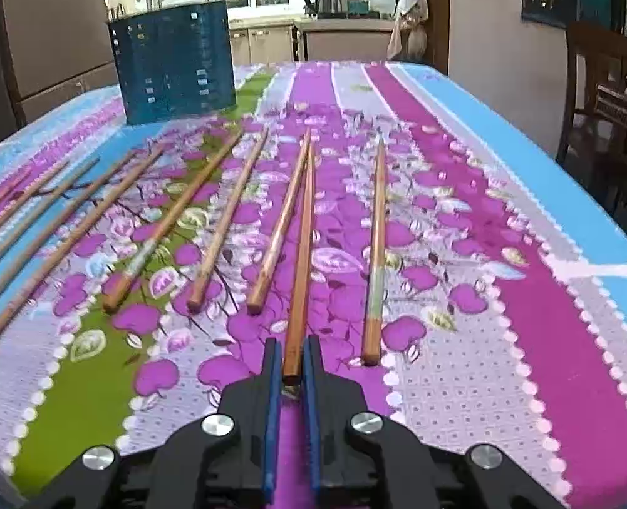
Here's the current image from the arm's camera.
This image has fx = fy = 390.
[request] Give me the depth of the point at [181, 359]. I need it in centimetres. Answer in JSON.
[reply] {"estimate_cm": 14.8}
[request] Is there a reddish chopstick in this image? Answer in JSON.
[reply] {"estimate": true}
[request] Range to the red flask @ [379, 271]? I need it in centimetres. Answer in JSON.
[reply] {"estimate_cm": null}
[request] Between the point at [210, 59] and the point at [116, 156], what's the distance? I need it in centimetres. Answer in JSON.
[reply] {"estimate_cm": 15.8}
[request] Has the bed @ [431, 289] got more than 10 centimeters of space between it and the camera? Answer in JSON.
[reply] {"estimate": null}
